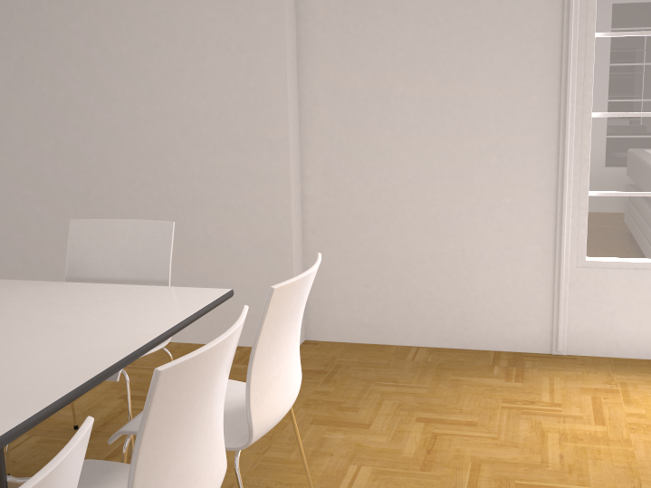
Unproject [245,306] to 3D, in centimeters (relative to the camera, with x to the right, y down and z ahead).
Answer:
(-19, 15, 196)

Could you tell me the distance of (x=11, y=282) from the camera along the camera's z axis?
3206 mm

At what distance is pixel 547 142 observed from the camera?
419 centimetres

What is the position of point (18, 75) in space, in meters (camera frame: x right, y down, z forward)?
(-1.77, -0.97, 4.73)

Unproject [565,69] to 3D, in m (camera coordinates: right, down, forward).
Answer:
(1.23, -0.89, 4.08)

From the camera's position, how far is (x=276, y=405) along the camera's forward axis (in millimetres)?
2363

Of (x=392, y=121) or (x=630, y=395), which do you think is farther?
(x=392, y=121)

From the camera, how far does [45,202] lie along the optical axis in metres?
4.83

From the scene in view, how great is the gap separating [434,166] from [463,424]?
1.50m

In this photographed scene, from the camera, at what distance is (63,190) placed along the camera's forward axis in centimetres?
479

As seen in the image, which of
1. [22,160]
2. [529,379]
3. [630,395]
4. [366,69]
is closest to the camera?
[630,395]

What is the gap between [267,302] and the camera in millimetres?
2159

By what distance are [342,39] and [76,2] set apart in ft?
4.95

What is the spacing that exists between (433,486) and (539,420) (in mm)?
789

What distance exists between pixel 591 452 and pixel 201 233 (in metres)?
2.45

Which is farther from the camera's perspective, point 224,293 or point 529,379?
point 529,379

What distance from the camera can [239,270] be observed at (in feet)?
15.1

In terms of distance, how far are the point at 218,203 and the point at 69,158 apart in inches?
37.4

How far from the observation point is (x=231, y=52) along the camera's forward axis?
4363mm

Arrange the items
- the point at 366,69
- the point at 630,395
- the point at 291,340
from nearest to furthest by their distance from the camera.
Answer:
the point at 291,340
the point at 630,395
the point at 366,69

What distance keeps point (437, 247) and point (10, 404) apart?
2893 mm

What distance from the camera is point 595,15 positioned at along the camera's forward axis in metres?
4.02

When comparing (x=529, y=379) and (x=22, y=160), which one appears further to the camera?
(x=22, y=160)
